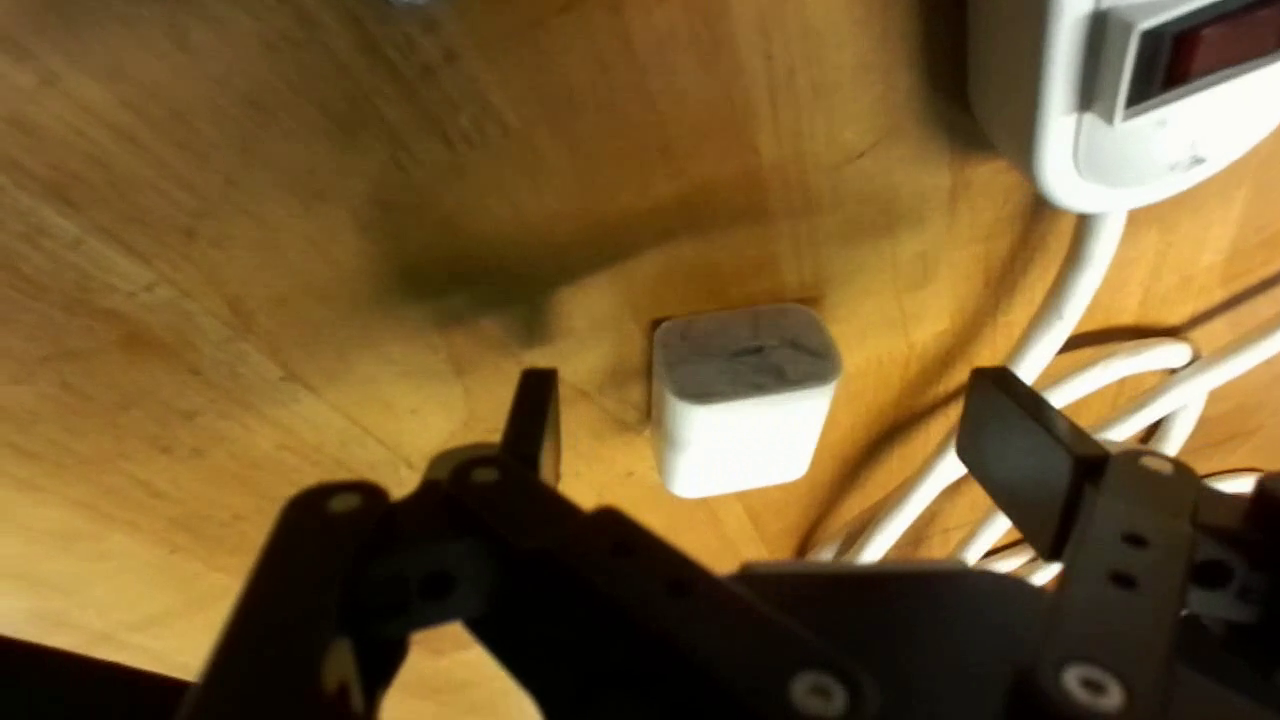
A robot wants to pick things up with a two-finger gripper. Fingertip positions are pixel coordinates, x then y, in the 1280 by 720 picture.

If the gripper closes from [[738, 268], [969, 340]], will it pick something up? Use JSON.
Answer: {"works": false, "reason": "slips"}

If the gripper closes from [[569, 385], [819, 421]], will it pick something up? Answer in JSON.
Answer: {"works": true}

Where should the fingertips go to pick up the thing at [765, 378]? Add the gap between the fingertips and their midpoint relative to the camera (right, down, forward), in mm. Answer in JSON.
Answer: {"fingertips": [[577, 432], [866, 351]], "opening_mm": 78, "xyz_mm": [20, 8, 190]}

